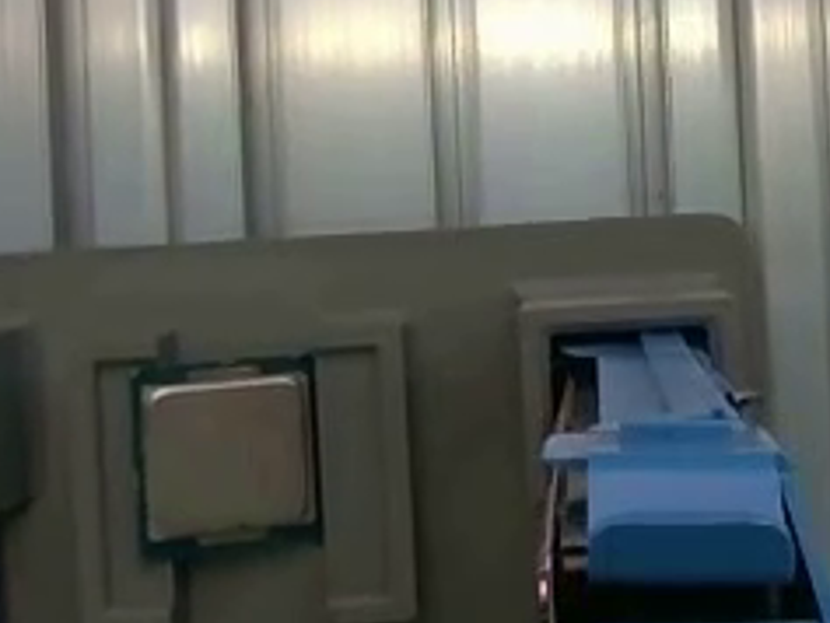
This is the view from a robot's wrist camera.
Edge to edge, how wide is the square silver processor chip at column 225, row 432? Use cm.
3.2 cm

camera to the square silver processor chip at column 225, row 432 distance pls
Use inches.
10.6 in

